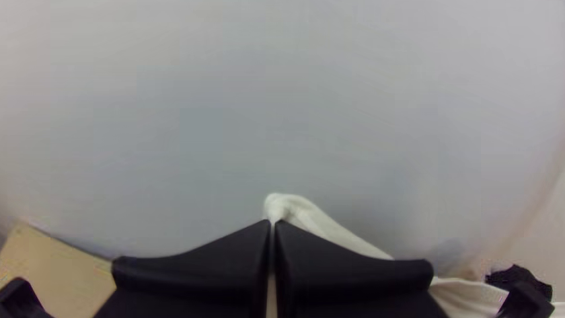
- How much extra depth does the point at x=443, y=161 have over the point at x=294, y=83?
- 8.3cm
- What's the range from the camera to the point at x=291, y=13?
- 17.8cm
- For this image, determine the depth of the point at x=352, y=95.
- 22.8cm
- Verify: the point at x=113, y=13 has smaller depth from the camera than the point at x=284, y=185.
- yes
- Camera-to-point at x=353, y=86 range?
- 22.3cm
